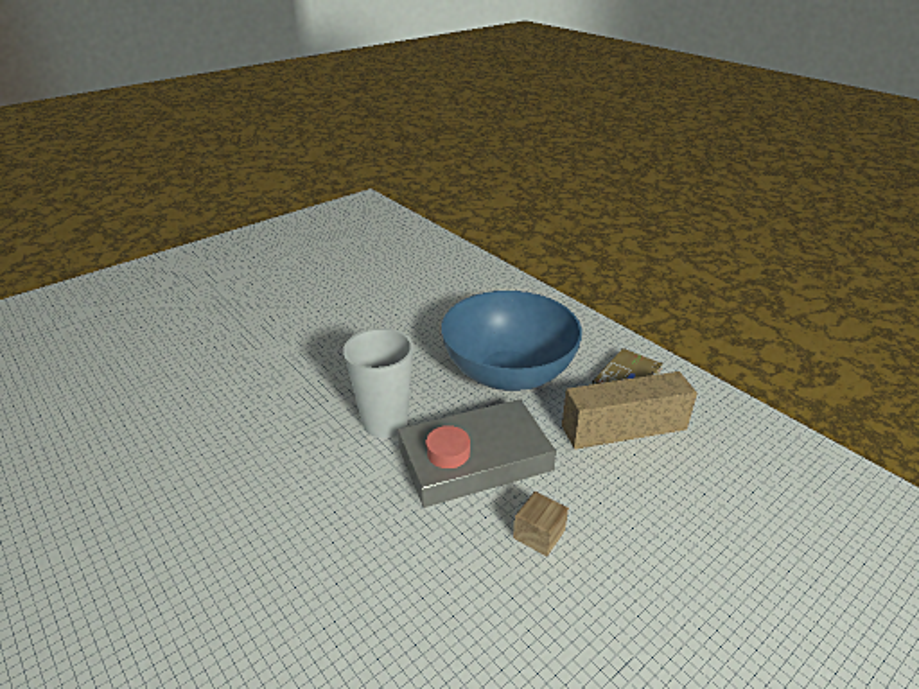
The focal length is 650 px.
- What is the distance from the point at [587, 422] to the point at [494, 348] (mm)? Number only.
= 182
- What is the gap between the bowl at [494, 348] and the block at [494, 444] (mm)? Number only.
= 14
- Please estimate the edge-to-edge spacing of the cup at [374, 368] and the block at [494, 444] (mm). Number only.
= 15
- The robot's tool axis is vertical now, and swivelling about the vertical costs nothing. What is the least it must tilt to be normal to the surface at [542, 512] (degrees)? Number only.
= 0
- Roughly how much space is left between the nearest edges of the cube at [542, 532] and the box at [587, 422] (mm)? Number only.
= 93
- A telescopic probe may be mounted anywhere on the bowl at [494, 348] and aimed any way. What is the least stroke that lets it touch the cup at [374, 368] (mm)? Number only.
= 54
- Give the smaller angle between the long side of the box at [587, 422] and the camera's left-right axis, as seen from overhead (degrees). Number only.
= 13
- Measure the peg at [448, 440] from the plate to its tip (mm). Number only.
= 15
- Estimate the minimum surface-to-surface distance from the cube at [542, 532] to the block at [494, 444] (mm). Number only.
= 40
